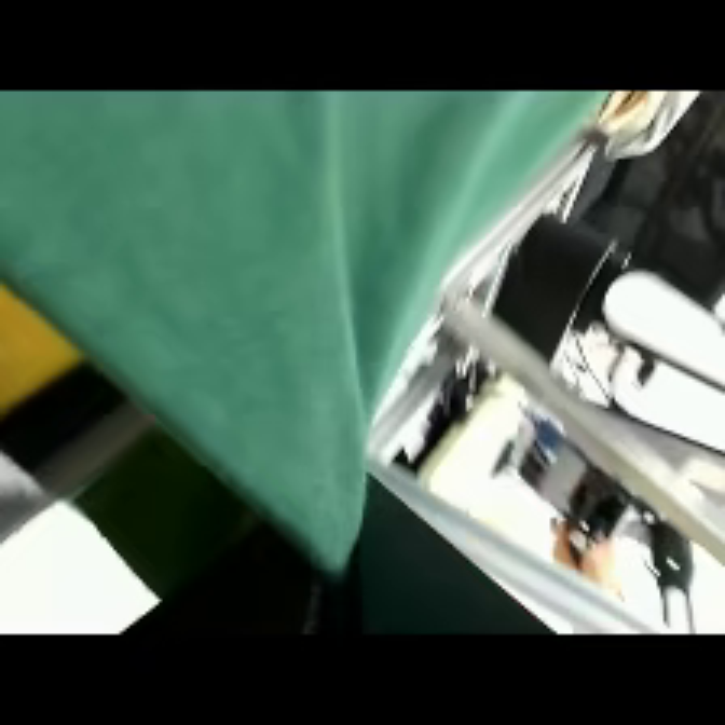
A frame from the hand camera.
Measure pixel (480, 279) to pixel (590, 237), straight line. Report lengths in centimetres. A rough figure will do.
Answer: They're about 12 cm apart.
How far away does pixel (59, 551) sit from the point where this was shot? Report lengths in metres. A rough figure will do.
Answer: It's 0.30 m away.
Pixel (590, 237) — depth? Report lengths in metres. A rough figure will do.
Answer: Roughly 0.70 m.
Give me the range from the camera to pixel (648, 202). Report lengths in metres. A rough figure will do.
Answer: Somewhere near 1.63 m.
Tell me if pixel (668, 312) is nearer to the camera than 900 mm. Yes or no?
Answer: yes
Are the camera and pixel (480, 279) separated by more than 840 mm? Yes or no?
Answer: no
